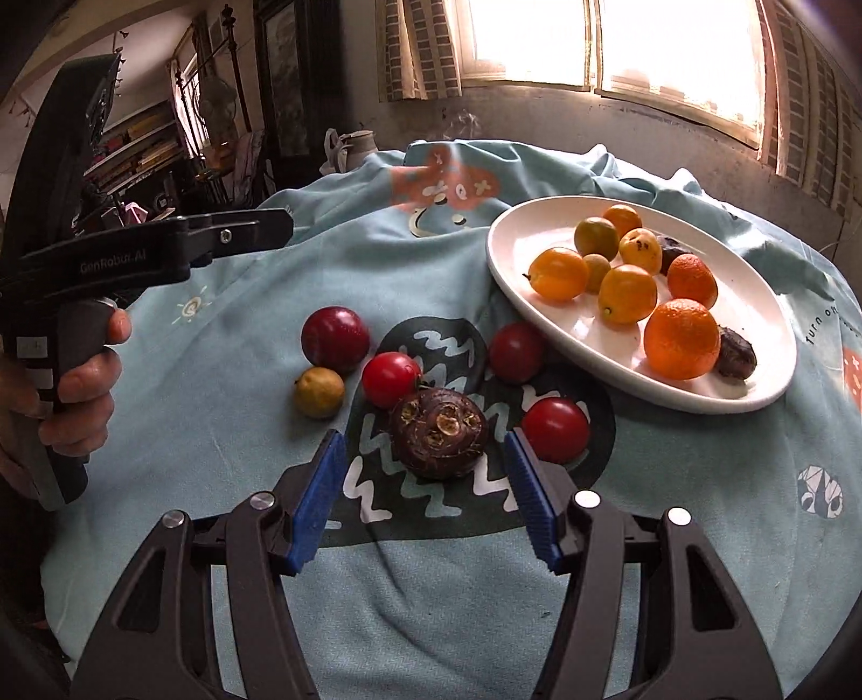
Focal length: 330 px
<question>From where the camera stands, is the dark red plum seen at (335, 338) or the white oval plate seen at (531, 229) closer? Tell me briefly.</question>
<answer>The dark red plum is closer to the camera.</answer>
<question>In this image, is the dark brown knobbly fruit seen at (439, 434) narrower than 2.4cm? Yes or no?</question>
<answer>No</answer>
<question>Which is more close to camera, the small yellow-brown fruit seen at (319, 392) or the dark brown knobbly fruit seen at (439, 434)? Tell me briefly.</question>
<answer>The dark brown knobbly fruit is closest.</answer>
